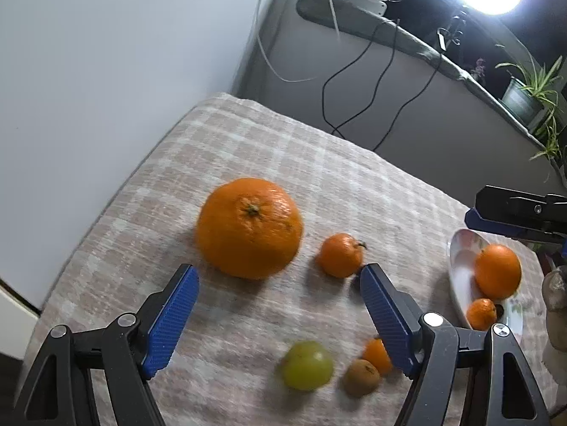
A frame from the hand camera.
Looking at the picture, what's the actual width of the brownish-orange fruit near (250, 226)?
I'd say 6.8 centimeters.
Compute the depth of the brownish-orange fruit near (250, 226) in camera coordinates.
The depth is 15.3 centimeters.
